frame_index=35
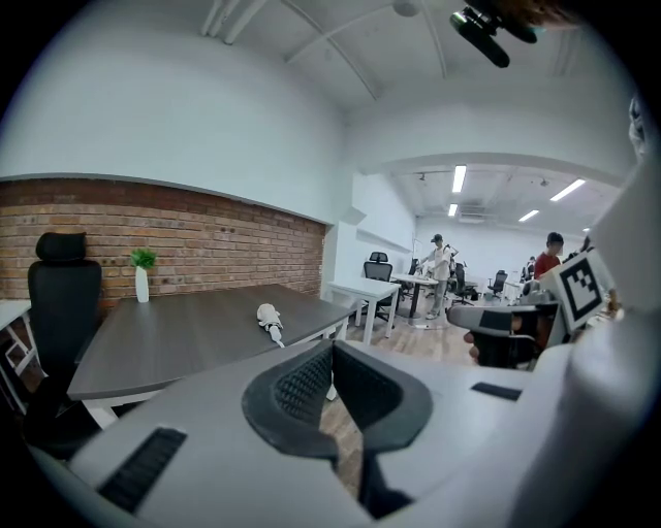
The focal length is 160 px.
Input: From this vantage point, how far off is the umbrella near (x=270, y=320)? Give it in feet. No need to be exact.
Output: 2 ft.
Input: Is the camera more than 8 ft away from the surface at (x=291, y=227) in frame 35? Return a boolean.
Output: False
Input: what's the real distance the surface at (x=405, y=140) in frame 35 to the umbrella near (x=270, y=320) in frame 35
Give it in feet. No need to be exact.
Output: 7 ft.
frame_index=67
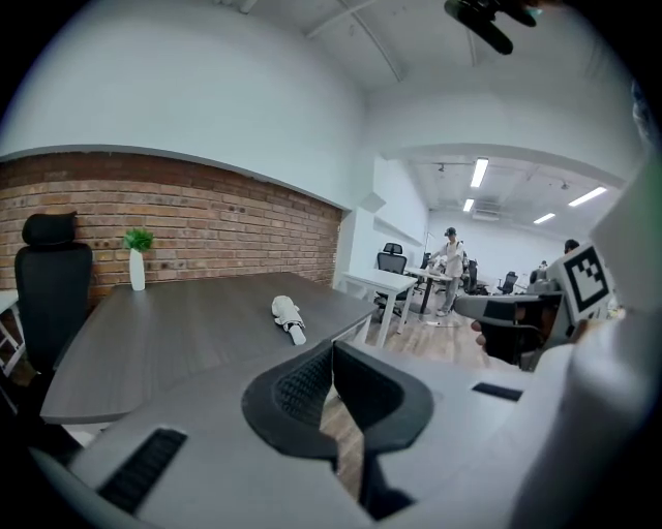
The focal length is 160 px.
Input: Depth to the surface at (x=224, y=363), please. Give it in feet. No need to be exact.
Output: 1 ft.
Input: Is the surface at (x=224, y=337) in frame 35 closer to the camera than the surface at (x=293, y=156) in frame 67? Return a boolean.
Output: True
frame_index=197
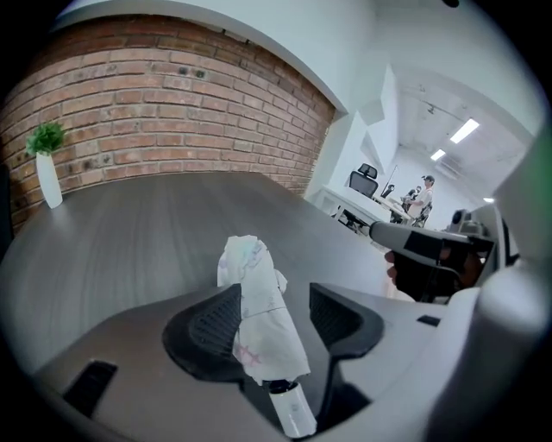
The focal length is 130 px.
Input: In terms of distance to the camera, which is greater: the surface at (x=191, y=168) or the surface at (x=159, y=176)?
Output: The surface at (x=191, y=168).
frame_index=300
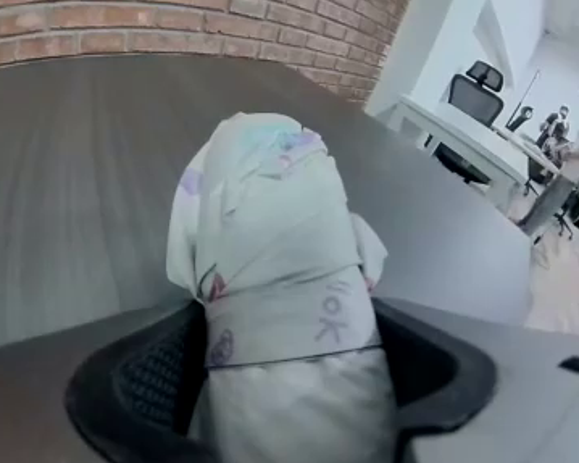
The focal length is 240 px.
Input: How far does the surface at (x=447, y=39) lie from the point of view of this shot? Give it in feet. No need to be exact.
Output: 3 ft.
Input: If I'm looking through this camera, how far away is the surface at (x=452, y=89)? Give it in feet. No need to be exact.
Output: 5 ft.
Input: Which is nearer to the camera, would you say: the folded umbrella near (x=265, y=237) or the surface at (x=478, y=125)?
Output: The folded umbrella near (x=265, y=237).
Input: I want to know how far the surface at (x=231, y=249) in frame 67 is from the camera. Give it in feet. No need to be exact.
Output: 3 ft.
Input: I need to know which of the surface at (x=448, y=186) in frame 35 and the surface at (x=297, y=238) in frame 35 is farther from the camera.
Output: The surface at (x=448, y=186) in frame 35.
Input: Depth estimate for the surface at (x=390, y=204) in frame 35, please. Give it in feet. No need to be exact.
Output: 11 ft.
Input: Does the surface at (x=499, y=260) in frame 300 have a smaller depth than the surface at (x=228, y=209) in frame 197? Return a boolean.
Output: True
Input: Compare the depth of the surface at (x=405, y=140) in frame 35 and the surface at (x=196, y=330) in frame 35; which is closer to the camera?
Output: The surface at (x=196, y=330) in frame 35.
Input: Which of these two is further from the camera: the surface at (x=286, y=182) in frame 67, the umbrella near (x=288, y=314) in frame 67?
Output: The surface at (x=286, y=182) in frame 67.
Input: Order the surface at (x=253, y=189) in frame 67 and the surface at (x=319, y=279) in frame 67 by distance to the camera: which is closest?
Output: The surface at (x=253, y=189) in frame 67.
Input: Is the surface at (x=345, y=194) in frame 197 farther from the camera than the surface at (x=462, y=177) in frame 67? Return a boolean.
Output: False
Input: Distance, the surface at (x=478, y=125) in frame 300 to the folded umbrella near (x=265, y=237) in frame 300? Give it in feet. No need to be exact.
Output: 5 ft.
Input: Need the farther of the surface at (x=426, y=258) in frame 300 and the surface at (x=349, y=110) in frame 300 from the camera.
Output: The surface at (x=349, y=110) in frame 300.
